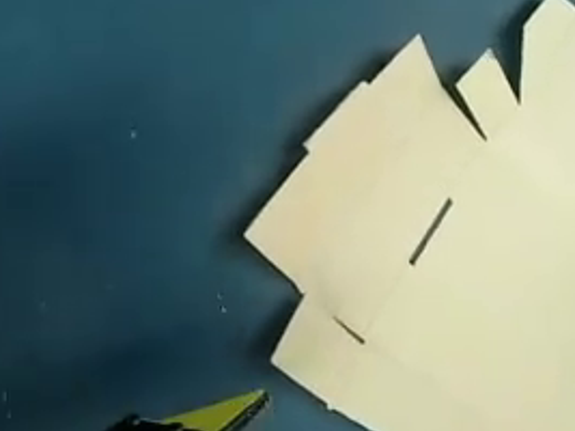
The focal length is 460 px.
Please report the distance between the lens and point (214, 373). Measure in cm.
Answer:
Approximately 19.7 cm.
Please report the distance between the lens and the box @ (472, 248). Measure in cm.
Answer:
Approximately 24.6 cm.
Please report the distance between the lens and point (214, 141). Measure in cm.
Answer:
Approximately 20.7 cm.
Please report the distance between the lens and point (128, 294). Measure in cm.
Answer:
Approximately 18.9 cm.
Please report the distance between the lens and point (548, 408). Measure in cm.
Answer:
Approximately 25.7 cm.
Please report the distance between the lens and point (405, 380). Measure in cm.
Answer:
Approximately 22.4 cm.
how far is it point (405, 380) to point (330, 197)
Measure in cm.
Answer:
Best guess: 10.4 cm.
